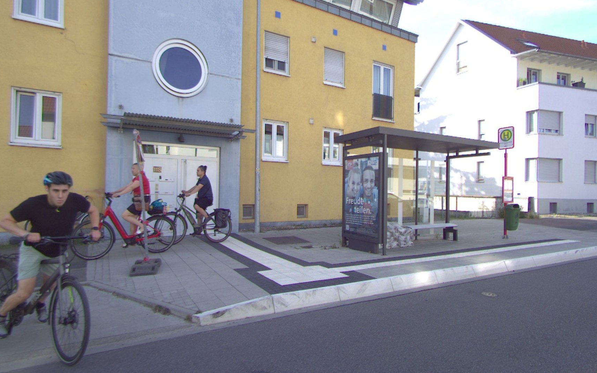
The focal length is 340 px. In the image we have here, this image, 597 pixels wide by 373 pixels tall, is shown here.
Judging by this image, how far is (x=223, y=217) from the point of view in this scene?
830 cm

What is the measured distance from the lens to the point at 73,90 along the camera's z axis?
27.1 ft

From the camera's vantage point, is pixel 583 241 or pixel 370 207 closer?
pixel 370 207

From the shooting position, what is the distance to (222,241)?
317 inches

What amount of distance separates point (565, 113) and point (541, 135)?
2.41 m

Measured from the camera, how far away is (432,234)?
1008 centimetres

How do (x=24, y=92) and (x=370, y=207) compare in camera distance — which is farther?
(x=24, y=92)

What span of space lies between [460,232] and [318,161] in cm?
505

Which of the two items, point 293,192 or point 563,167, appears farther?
point 563,167

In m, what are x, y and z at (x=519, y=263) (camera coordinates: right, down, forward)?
(4.45, 1.49, 7.04)

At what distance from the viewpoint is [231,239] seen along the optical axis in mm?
8410

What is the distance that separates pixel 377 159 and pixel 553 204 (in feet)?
64.6

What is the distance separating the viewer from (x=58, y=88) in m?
8.09

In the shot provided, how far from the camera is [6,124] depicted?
25.1 ft

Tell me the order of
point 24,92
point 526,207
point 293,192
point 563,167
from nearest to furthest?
point 24,92 → point 293,192 → point 526,207 → point 563,167

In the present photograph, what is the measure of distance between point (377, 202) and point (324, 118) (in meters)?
5.78

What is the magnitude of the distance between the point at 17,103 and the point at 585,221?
67.1ft

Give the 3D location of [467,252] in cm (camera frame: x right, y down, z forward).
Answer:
(342, 130, 709)

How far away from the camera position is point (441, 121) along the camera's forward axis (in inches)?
1045

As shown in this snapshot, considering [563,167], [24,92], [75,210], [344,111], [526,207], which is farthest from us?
[563,167]

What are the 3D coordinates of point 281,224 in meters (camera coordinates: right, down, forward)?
(-0.55, 1.17, 10.94)

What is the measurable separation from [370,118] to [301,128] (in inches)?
130

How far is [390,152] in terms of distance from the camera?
46.6 feet
